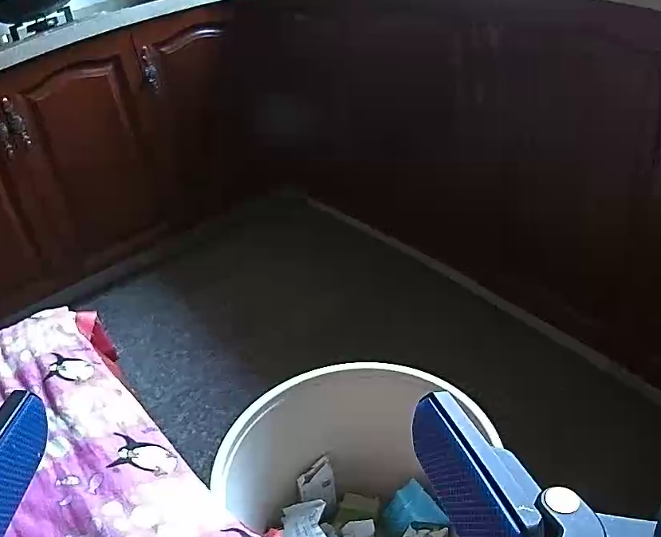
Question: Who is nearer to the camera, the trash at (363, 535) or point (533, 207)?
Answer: That would be the trash at (363, 535).

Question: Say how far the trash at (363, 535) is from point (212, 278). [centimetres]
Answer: It's about 105.7 cm.

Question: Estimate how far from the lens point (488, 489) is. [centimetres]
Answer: That's 8.7 cm.

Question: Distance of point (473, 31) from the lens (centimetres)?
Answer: I'd estimate 88.3 cm.

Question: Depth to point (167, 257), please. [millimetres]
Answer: The camera is 1527 mm from point (167, 257).

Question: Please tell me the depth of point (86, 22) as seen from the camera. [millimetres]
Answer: Looks like 1062 mm.

